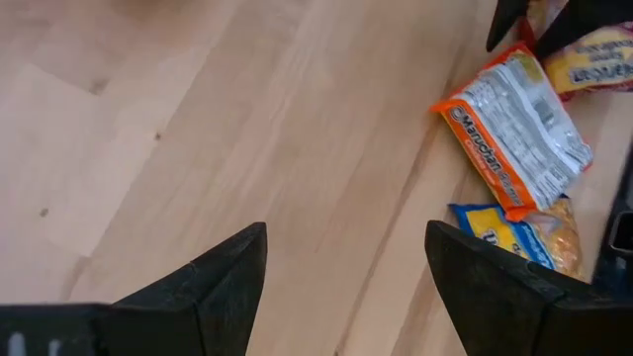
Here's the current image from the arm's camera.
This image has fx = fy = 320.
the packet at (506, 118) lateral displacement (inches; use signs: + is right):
5.8
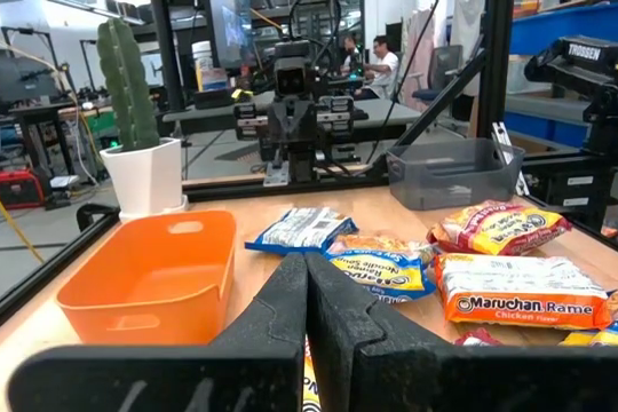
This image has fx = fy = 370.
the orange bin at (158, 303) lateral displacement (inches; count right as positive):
-4.0
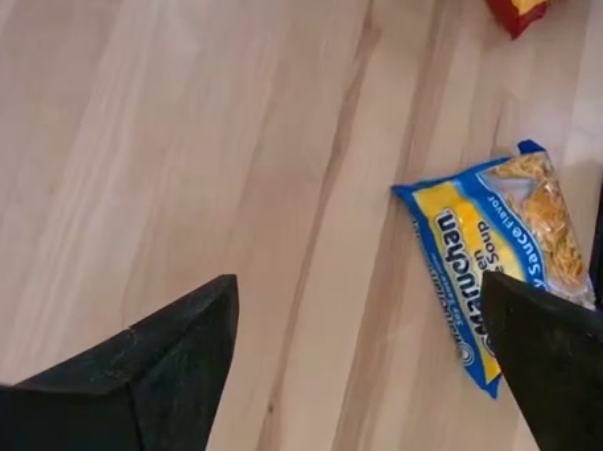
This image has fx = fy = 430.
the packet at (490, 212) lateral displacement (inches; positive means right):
3.8
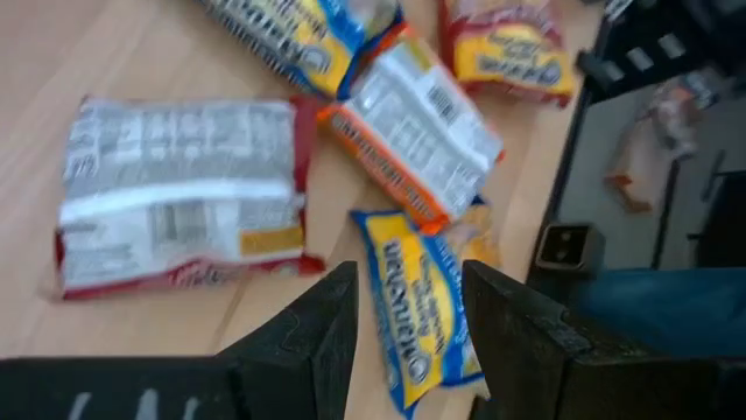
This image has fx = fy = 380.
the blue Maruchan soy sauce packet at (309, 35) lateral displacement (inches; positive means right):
-2.1
